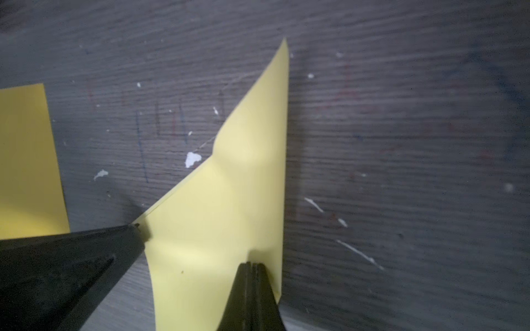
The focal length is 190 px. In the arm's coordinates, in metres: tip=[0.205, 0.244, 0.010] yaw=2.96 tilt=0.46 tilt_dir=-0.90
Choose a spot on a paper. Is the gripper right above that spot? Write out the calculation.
Paper: pixel (223, 215)
Where the gripper would land: (257, 270)
Gap right in the picture ≈ -0.017 m
Gap up in the picture ≈ 0.027 m
Picture right, in the arm's axes = (cos(yaw), sin(yaw)) = (cos(2.96), sin(2.96)) = (-0.984, 0.181)
Picture up, in the arm's axes = (-sin(yaw), cos(yaw)) = (-0.181, -0.984)
Move = gap right * picture right + gap up * picture up = -0.017 * (-0.984, 0.181) + 0.027 * (-0.181, -0.984) = (0.012, -0.030) m
Target = tip + move = (0.205, 0.244) + (0.012, -0.030) = (0.217, 0.214) m
Distance to move = sqrt(0.012^2 + (-0.030)^2) = 0.032 m
Lined up (within 0.02 m)? 0.032 >= 0.02, so no
